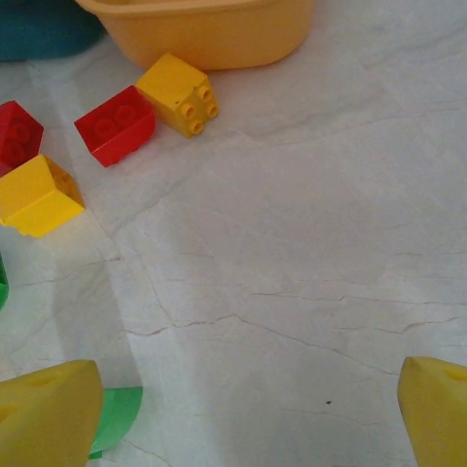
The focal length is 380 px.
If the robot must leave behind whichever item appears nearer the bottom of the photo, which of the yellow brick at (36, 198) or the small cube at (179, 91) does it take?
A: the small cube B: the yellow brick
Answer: A: the small cube
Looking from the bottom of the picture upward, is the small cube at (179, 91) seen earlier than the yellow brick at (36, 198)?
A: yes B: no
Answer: B: no
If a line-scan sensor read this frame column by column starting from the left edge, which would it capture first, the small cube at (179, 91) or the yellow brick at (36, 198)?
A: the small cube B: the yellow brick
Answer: B: the yellow brick
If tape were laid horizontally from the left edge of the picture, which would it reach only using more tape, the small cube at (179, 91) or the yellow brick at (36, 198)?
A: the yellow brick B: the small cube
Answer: B: the small cube
